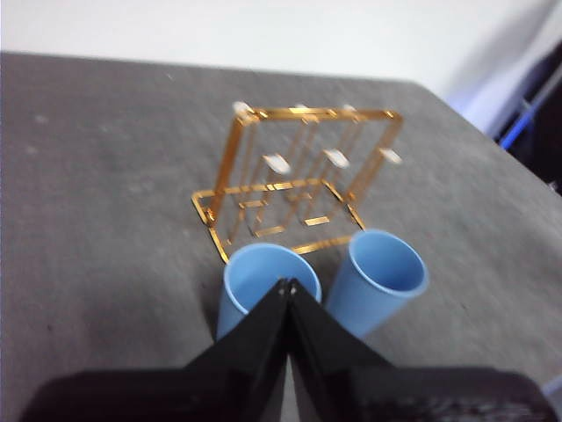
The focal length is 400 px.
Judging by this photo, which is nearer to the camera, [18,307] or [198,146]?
[18,307]

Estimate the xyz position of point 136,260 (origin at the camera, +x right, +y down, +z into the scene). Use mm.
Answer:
(-167, 54, 442)

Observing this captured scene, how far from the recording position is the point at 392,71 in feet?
3.536

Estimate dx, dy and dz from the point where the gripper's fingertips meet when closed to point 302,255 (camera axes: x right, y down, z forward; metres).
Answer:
(0.019, 0.030, 0.384)

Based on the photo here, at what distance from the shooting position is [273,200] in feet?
1.896

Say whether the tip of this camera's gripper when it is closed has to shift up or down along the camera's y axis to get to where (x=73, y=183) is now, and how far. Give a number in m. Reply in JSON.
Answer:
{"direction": "up", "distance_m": 0.062}

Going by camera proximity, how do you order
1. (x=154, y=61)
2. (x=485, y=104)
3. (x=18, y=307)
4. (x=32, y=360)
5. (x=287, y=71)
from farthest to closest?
(x=485, y=104)
(x=287, y=71)
(x=154, y=61)
(x=18, y=307)
(x=32, y=360)

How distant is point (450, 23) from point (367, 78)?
0.827 feet

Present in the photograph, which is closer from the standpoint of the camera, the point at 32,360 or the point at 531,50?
the point at 32,360

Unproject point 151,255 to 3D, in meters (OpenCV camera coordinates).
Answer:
(-0.154, 0.050, 0.453)

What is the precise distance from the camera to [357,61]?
1004mm

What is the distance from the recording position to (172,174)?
561 millimetres

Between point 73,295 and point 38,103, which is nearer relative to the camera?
point 73,295

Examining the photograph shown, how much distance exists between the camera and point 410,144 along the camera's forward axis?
0.838 m

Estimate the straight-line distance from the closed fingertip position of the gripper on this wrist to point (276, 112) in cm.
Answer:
30.1

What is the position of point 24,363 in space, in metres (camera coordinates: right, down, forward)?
(-0.222, 0.128, 0.337)

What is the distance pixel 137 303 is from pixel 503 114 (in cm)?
147.8

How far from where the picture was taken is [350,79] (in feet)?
3.301

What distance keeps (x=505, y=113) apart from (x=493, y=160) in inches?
27.17

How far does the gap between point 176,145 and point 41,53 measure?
315mm

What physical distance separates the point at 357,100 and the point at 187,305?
0.674 m

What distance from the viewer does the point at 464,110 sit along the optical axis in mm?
1341

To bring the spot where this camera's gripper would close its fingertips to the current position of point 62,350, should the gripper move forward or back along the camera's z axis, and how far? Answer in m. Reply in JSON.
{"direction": "forward", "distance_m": 0.220}

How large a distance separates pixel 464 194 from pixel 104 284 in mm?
630

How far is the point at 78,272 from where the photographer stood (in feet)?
1.351

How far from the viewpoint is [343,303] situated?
0.419 m

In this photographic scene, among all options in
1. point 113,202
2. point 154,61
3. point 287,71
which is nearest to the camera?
point 113,202
